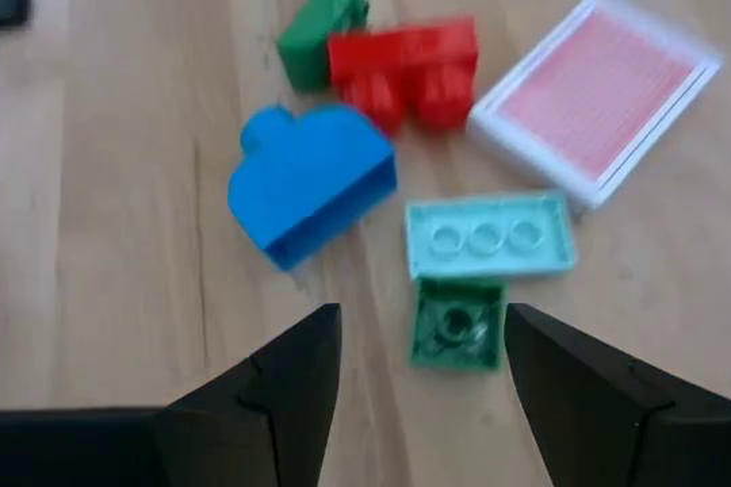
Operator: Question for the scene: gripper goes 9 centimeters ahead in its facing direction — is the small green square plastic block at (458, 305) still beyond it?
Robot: nope
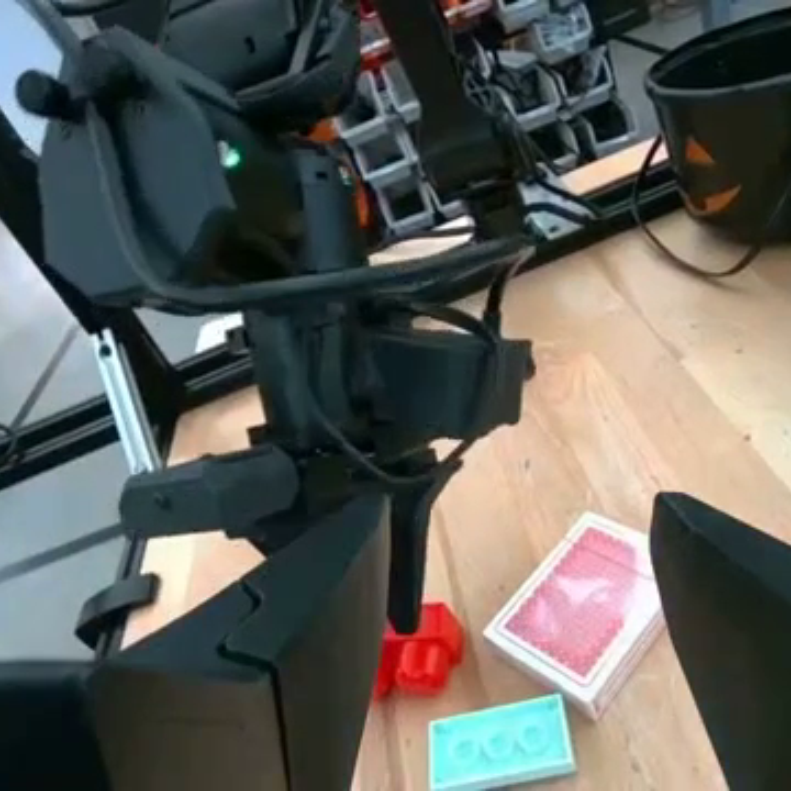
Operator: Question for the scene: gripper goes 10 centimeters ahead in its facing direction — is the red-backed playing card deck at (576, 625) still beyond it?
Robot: yep
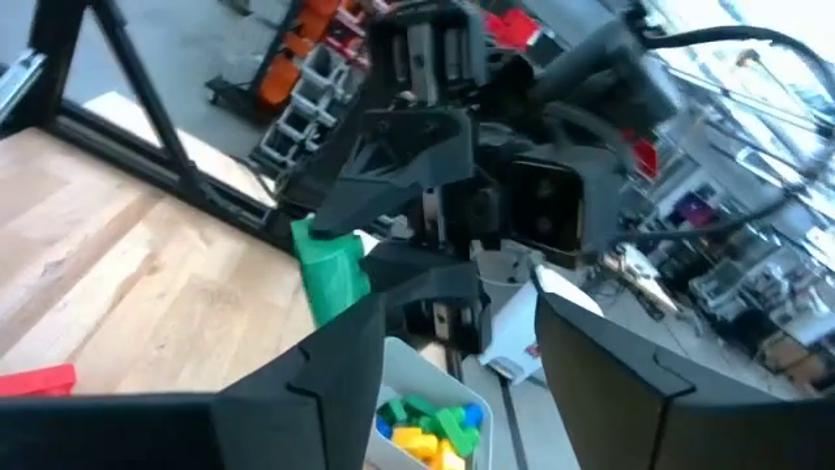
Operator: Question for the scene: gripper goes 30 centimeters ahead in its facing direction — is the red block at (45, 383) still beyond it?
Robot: nope
